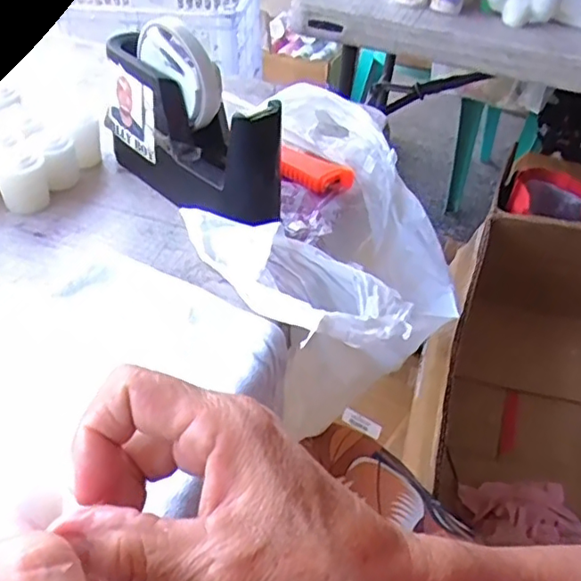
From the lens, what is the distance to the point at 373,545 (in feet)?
0.630

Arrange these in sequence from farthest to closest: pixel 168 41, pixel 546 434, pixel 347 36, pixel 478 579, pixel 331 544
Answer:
pixel 347 36
pixel 546 434
pixel 168 41
pixel 478 579
pixel 331 544

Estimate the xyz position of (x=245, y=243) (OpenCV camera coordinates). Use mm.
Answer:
(-33, -35, 441)

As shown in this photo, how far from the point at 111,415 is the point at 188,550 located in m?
0.049

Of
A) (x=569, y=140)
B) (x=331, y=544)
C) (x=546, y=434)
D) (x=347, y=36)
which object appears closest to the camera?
(x=331, y=544)

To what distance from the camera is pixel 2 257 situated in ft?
1.452

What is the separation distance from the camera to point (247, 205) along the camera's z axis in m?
0.467

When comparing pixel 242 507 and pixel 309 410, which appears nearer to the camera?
pixel 242 507

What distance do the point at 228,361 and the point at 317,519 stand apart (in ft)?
0.667

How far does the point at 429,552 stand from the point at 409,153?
207.9 cm

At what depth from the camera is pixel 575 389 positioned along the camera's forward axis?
0.934 meters

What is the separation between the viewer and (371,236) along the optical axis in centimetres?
54.5

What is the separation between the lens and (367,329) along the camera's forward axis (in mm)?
402

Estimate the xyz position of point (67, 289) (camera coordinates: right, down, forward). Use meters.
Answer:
(-0.154, -0.001, 0.411)

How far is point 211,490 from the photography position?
191 millimetres

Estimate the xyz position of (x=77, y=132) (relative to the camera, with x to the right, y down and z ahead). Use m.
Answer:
(-0.184, -0.137, 0.516)

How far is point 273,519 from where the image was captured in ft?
0.610

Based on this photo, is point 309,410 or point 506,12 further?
point 506,12

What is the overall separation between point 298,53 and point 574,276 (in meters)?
1.546

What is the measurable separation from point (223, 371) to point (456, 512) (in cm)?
57.8

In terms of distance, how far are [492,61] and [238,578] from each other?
89.2 centimetres

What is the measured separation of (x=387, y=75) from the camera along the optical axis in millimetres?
1683

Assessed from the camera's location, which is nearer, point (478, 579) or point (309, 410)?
point (478, 579)
